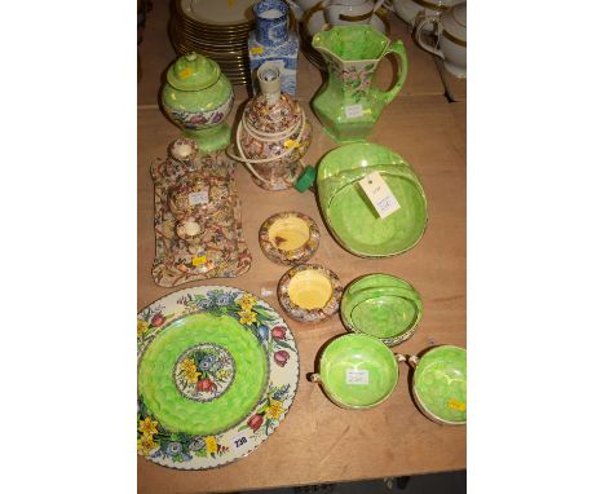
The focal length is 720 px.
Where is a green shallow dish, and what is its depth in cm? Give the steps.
Location: (211, 376)
Edge pixels: (180, 468), (241, 290)
Apparent size = √((241 − 180)² + (468 − 290)²) = 188 px
Actual size ≈ 32.1 cm
Depth = focal length × actual size / apparent size = 720 × 32.1 / 188 = 122.9 cm
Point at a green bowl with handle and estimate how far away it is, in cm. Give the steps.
Location: (360, 210)
Edge pixels: (332, 150), (407, 250)
Apparent size = √((407 − 332)² + (250 − 150)²) = 125 px
Actual size ≈ 23.6 cm
Depth = focal length × actual size / apparent size = 720 × 23.6 / 125 = 135.9 cm
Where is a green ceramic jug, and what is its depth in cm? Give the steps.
Location: (354, 79)
Edge pixels: (344, 141), (362, 25)
Apparent size = √((362 − 344)² + (141 − 25)²) = 117 px
Actual size ≈ 23.2 cm
Depth = focal length × actual size / apparent size = 720 × 23.2 / 117 = 142.8 cm
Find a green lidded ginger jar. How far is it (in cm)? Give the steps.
Location: (199, 101)
Edge pixels: (185, 54), (215, 150)
Apparent size = √((215 − 185)² + (150 − 54)²) = 101 px
Actual size ≈ 18.9 cm
Depth = focal length × actual size / apparent size = 720 × 18.9 / 101 = 134.7 cm
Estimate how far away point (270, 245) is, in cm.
133.3
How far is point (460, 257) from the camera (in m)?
1.369
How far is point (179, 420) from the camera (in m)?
1.197
